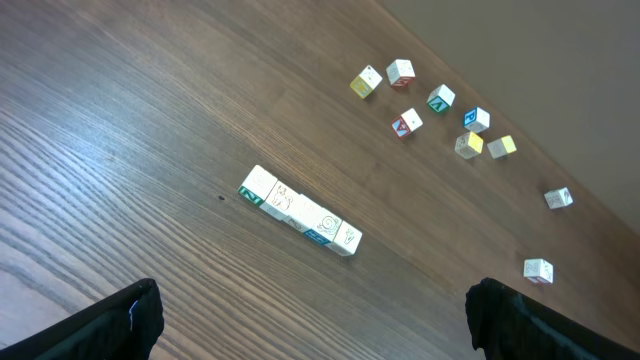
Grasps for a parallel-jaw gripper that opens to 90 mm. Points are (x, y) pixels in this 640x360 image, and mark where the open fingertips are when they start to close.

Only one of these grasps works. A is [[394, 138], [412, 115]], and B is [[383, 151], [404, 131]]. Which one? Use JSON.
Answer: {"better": "A", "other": "finger_hits_object"}

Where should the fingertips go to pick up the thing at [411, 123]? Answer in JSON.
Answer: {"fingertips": [[392, 108], [417, 140]]}

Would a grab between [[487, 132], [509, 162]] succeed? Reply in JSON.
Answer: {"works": true}

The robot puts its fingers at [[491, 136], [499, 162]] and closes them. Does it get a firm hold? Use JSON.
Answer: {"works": true}

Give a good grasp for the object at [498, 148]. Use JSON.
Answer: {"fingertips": [[491, 138], [501, 160]]}

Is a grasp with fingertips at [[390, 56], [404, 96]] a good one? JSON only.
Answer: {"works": true}

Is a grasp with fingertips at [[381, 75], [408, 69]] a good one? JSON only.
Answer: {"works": true}

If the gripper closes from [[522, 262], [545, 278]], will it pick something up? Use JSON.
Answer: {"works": true}

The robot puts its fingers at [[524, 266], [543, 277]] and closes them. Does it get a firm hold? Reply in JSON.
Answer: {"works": true}

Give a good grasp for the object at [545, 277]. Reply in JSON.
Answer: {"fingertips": [[520, 271], [547, 286]]}

